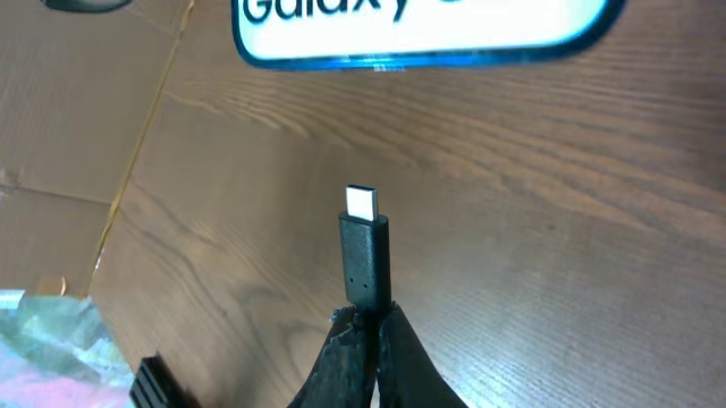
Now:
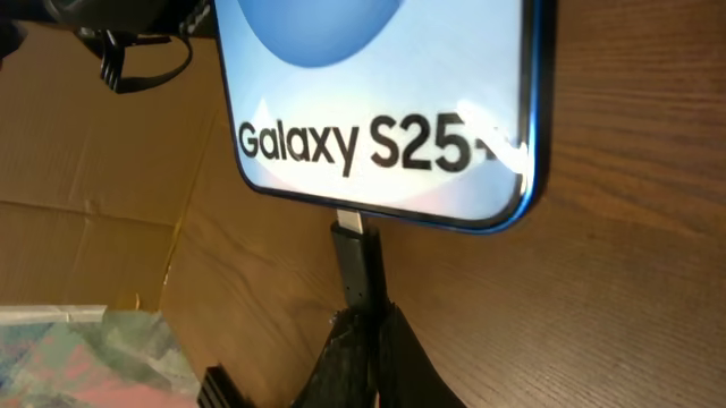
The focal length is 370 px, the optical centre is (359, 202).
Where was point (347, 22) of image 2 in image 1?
out of view
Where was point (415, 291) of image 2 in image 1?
hidden
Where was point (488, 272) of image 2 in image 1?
[448, 261]
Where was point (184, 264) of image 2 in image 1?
[120, 246]
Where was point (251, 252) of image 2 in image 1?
[197, 234]
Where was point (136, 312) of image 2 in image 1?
[61, 297]
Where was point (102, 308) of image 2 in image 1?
[19, 293]
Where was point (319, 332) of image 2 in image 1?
[269, 320]
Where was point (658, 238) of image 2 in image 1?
[613, 231]
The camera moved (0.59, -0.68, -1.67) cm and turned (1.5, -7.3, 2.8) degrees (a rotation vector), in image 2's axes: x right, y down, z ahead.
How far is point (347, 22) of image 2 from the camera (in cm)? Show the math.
Same point in image 1: out of view, so can't triangulate
Depth by eye ≈ 6.5 cm
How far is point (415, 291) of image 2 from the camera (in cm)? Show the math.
Same point in image 1: hidden, so can't triangulate
Depth by eye ≈ 35.9 cm
